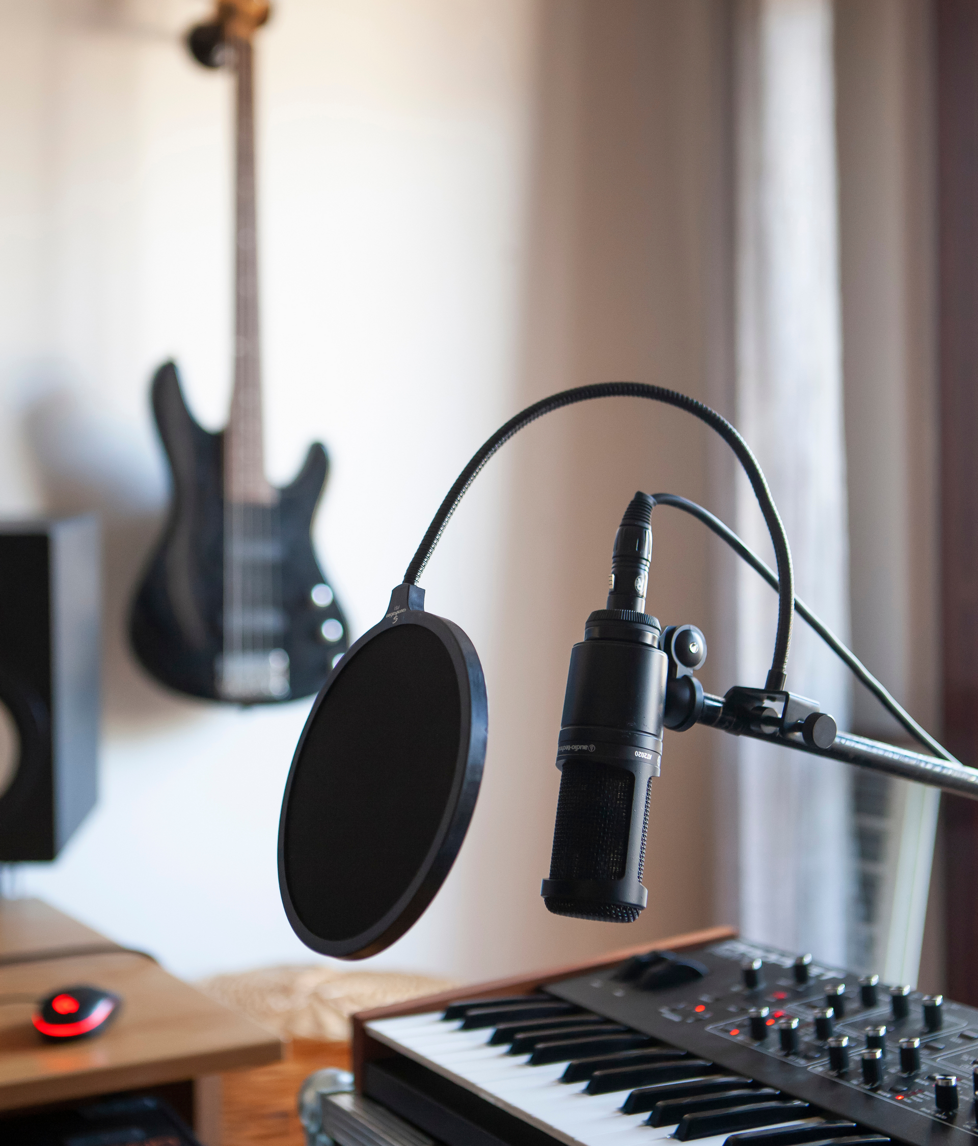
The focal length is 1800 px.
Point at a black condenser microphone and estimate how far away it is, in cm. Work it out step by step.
Location: (609, 740)
Edges: (592, 916), (640, 493)
Apparent size = √((640 − 592)² + (916 − 493)²) = 426 px
Actual size ≈ 19.1 cm
Distance from the camera = focal length × actual size ÷ apparent size = 1800 × 19.1 ÷ 426 = 80.7 cm
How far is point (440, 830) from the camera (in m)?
0.723
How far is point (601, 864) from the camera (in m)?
0.791
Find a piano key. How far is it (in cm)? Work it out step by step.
Location: (681, 1091)
Edges: (624, 1102), (757, 1084)
Apparent size = √((757 − 624)² + (1102 − 1084)²) = 134 px
Actual size ≈ 7.3 cm
Distance from the camera = focal length × actual size ÷ apparent size = 1800 × 7.3 ÷ 134 = 98.1 cm
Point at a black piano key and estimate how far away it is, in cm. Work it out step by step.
Location: (737, 1119)
Edges: (675, 1130), (811, 1107)
Apparent size = √((811 − 675)² + (1130 − 1107)²) = 138 px
Actual size ≈ 7.2 cm
Distance from the camera = focal length × actual size ÷ apparent size = 1800 × 7.2 ÷ 138 = 93.9 cm
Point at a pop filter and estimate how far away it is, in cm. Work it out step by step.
Location: (382, 783)
Edges: (330, 955), (423, 590)
Apparent size = √((423 − 330)² + (955 − 590)²) = 377 px
Actual size ≈ 16.1 cm
Distance from the camera = focal length × actual size ÷ apparent size = 1800 × 16.1 ÷ 377 = 76.9 cm
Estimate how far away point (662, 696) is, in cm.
82.2
